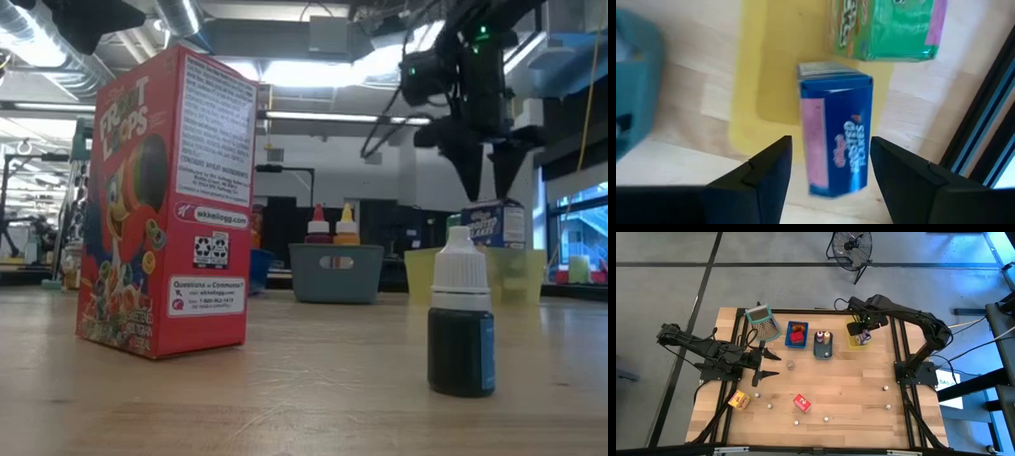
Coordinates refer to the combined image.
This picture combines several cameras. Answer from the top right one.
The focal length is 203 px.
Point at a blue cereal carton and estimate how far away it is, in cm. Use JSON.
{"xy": [838, 130], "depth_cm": 10.7}
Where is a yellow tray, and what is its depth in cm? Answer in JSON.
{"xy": [750, 74], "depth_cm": 22.2}
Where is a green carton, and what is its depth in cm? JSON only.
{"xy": [884, 28], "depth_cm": 10.0}
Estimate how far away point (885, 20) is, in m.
0.099
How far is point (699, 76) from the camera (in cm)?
21.8
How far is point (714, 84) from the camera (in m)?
0.222
